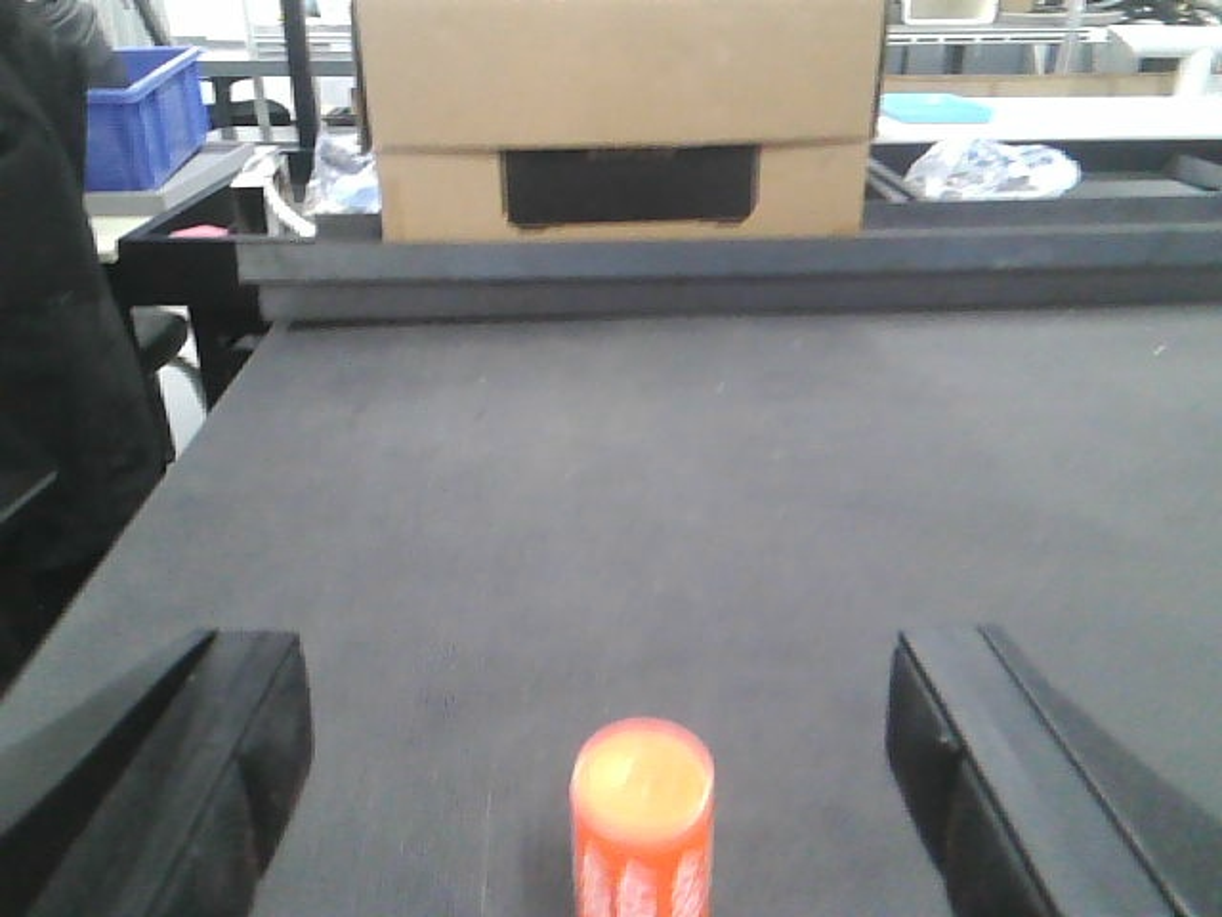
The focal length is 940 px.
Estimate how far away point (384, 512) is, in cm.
59.6
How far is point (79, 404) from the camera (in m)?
0.927
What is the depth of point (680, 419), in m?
0.704
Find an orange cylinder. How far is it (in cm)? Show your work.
Pixel: (644, 824)
Edge pixels: (571, 817), (713, 817)
Span in the image = 713 − 571 = 142 px
Actual span ≈ 4.4 cm
Distance from the camera = focal length × actual span ÷ span in the image = 940 × 4.4 ÷ 142 = 29.1 cm
